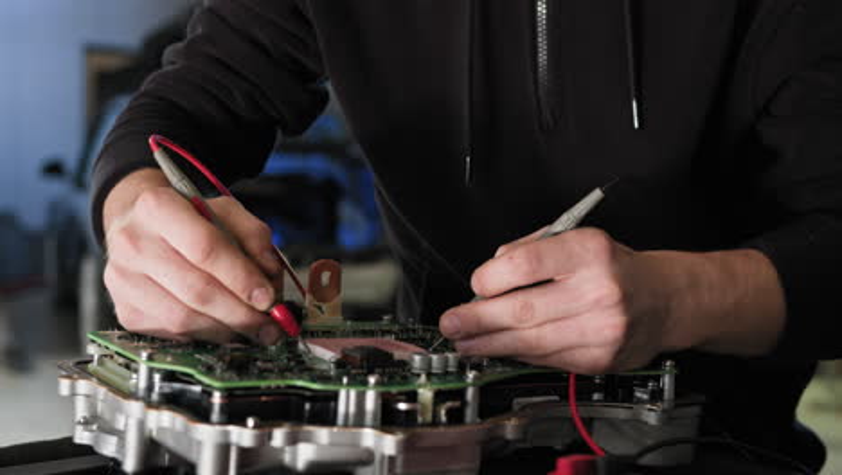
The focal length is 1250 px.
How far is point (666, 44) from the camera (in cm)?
98.4
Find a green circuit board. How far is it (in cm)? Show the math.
Position in the image: (299, 360)
Endpoints: (94, 366), (661, 371)
Span in pixels = sqrt((661 - 94)**2 + (371 - 366)**2) = 567 px
Physical span ~ 32.0 cm
Depth = focal length * physical span / span in pixels = 1250 * 32.0 / 567 = 70.5 cm
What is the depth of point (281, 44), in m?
1.070
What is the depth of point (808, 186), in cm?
92.3
